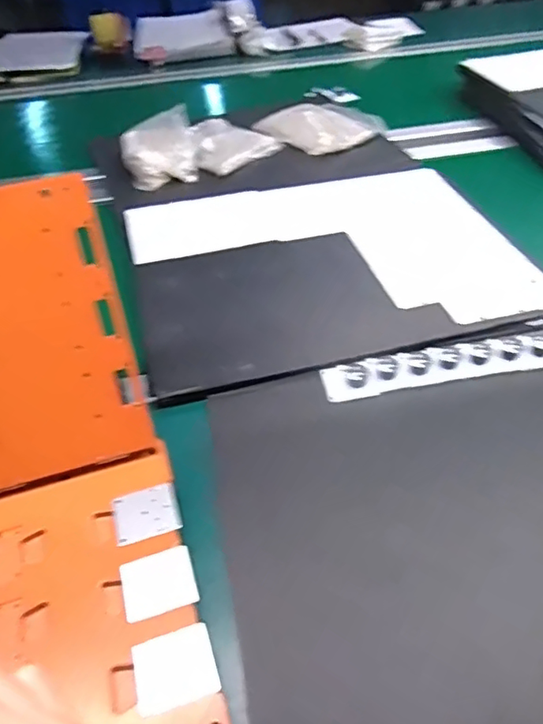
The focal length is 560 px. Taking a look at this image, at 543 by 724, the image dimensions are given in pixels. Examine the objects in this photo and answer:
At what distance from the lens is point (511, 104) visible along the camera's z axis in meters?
0.938

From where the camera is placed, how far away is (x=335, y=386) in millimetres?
571

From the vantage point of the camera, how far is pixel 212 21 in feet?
4.713

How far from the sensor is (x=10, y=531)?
44.1cm

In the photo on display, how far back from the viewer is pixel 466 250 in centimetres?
70.9

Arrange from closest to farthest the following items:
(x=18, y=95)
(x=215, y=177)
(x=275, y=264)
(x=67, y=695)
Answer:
(x=67, y=695), (x=275, y=264), (x=215, y=177), (x=18, y=95)

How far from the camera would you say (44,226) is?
437 millimetres

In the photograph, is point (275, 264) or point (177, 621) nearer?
point (177, 621)

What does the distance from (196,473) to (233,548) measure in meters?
0.078

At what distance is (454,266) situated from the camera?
0.691 meters

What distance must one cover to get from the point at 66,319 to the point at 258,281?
0.298 m

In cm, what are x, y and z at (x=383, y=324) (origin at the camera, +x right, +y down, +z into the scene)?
(12.9, -4.3, 64.0)

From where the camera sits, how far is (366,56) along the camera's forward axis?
1.323 m

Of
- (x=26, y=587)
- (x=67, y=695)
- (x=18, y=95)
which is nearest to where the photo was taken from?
(x=67, y=695)

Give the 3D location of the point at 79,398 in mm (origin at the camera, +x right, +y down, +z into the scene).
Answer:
(-161, 31, 465)

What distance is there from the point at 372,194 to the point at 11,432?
574 millimetres

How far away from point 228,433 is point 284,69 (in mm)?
1102

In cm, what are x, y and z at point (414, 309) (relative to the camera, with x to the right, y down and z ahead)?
(16.5, -6.1, 64.1)

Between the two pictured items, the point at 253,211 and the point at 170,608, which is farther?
the point at 253,211

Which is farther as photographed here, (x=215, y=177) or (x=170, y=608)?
(x=215, y=177)

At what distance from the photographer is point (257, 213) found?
77.7 cm

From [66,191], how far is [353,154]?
0.604 m

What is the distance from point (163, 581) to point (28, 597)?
99 mm
